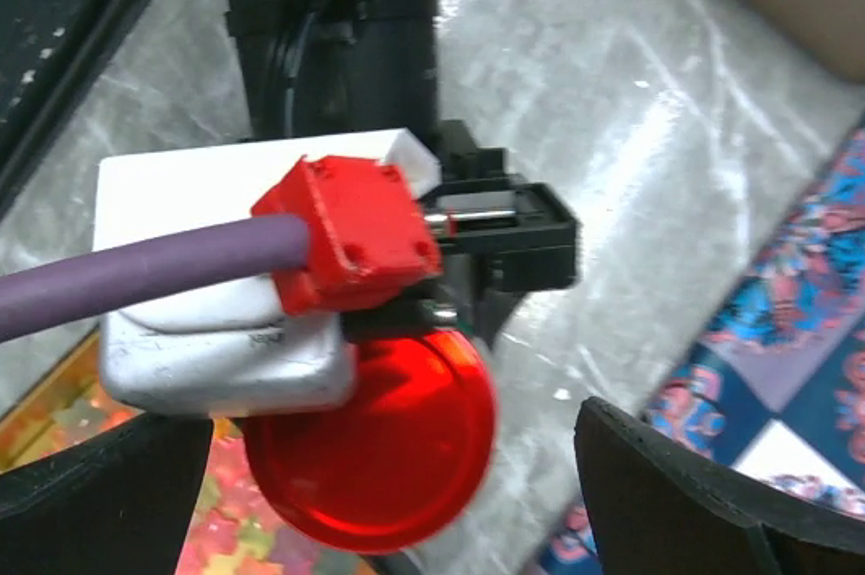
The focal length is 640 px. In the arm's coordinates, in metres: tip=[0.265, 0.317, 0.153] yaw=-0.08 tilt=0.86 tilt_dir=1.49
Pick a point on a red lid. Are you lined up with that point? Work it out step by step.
Red lid: at (371, 473)
Going straight down, the gripper lands at: (388, 409)
Gap right in the picture ≈ -0.004 m
Gap up in the picture ≈ -0.015 m
Picture right, in the arm's axes = (cos(yaw), sin(yaw)) = (cos(-0.08), sin(-0.08)) = (0.997, -0.080)
Picture up, in the arm's axes = (-sin(yaw), cos(yaw)) = (0.080, 0.997)
Move = gap right · picture right + gap up · picture up = -0.004 · (0.997, -0.080) + (-0.015) · (0.080, 0.997) = (-0.005, -0.015) m
New position = tip + move = (0.265, 0.317) + (-0.005, -0.015) = (0.260, 0.302) m
Length of the move = √((-0.005)² + (-0.015)²) = 0.016 m
Lined up (within 0.02 m)? 0.016 < 0.02, so yes
